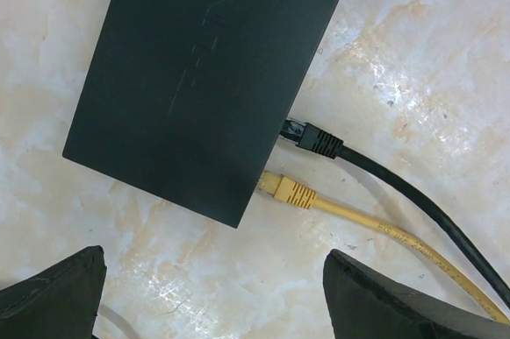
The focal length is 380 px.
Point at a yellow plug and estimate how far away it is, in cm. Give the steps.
Location: (292, 193)
Edges: (260, 179), (313, 202)
Size in the image = sqrt((313 - 260)**2 + (202 - 179)**2) = 58 px
True size ~ 3.2 cm
Depth = focal length * true size / size in the image = 380 * 3.2 / 58 = 21.0 cm
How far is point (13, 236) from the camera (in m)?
0.24
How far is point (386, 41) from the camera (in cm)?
19.8
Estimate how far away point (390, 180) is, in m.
0.20
